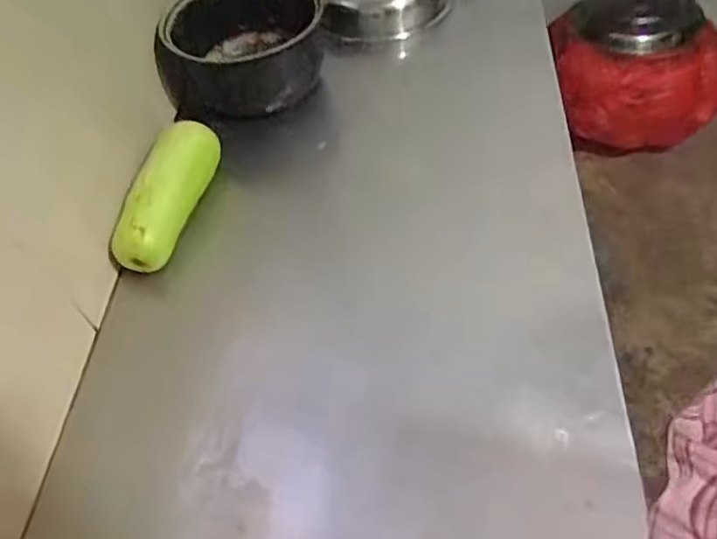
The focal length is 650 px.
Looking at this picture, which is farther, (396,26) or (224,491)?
(396,26)

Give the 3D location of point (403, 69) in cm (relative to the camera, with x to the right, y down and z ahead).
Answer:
(7.0, -31.0, 100.5)

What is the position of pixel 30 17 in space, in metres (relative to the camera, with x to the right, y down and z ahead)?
(-0.370, -0.283, 0.731)

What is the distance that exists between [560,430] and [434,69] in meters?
0.64

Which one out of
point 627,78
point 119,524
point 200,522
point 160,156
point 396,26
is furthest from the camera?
point 396,26

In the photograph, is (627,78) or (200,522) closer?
(627,78)

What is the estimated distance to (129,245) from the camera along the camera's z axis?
26.98 inches

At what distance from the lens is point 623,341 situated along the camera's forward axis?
1.861ft

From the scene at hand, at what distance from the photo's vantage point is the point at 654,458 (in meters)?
0.59

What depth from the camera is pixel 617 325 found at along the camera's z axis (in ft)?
1.84

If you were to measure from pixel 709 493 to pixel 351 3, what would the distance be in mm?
877

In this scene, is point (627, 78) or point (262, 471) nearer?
point (627, 78)

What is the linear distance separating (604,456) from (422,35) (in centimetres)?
69.8

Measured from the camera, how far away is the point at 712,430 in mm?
303

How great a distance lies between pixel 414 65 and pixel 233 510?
729mm

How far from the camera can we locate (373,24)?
0.98 m

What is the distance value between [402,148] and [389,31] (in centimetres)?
17.6

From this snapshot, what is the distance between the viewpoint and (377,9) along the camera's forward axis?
0.98m

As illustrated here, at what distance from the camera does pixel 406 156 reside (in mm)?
1044

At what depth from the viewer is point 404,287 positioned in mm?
813

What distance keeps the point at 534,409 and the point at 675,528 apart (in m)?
0.30

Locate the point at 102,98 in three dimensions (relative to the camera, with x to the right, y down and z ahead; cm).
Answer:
(-30.3, -20.3, 76.9)

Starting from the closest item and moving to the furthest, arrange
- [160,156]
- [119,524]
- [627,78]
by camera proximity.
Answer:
[627,78] → [119,524] → [160,156]
